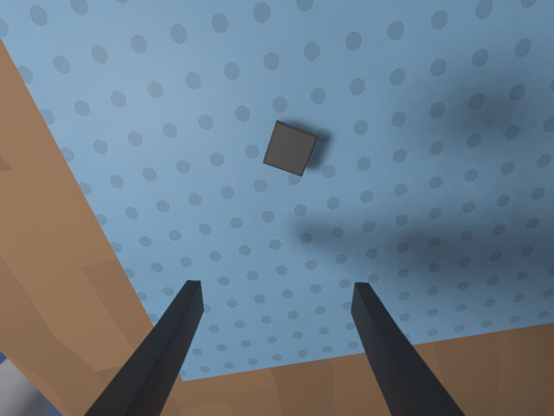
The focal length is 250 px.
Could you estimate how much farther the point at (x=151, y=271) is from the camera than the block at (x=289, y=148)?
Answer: 5.8 cm
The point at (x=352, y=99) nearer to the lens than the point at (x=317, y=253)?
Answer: Yes
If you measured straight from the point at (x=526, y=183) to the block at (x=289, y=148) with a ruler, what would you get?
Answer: 17.1 cm
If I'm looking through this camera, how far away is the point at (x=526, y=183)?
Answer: 17.1 cm
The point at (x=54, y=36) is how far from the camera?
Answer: 13.8 cm
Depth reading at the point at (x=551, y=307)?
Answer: 21.2 cm
